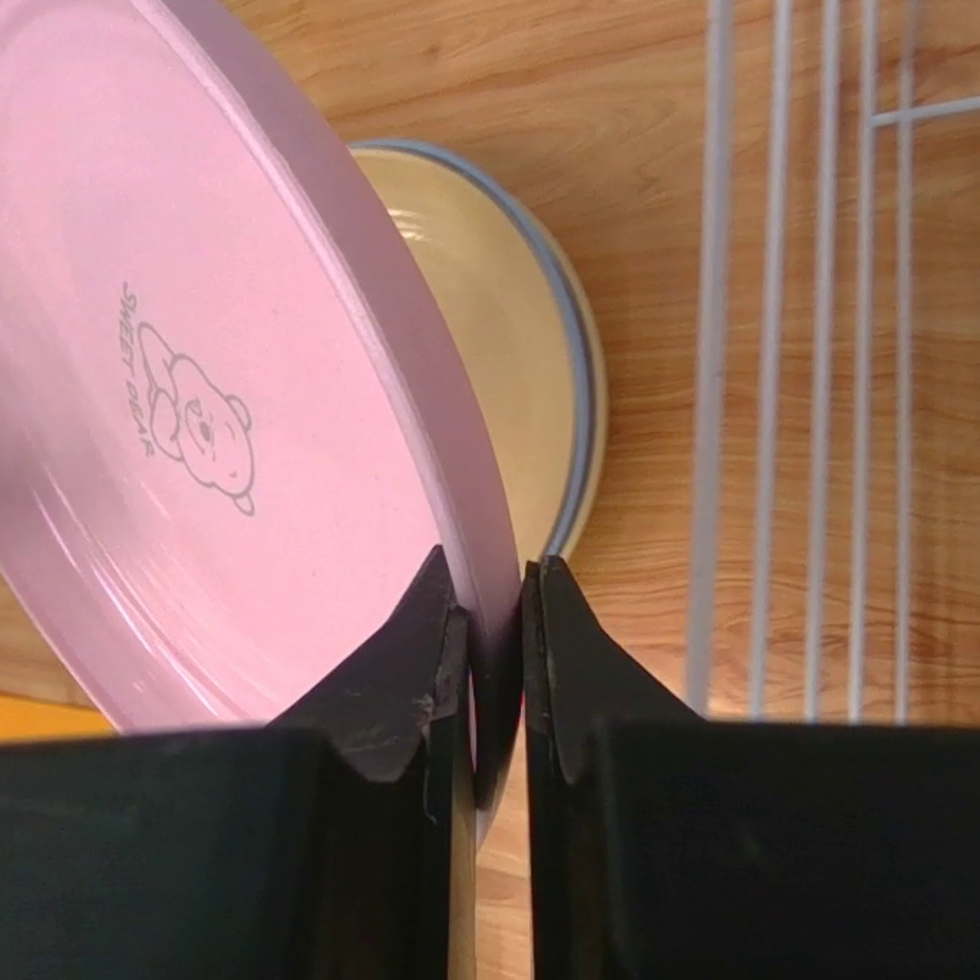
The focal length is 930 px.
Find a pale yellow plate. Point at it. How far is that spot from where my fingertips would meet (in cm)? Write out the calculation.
Where the fingertips would meet: at (502, 567), depth ≈ 14.9 cm
Pale yellow plate: at (490, 257), depth ≈ 33.4 cm
Forward = object depth - fingertip depth = 33.4 - 14.9 = 18.5 cm
Right of the fingertips ≈ -0.5 cm
Down from the fingertips ≈ -9.0 cm
Straight-line distance = √(forward² + right² + down²) = √(18.5² + (-0.5)² + (-9.0)²) = 20.6 cm
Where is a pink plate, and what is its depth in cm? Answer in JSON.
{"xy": [157, 317], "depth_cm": 18.3}
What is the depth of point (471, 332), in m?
0.36
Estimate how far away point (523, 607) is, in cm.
12.3
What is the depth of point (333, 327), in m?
0.14
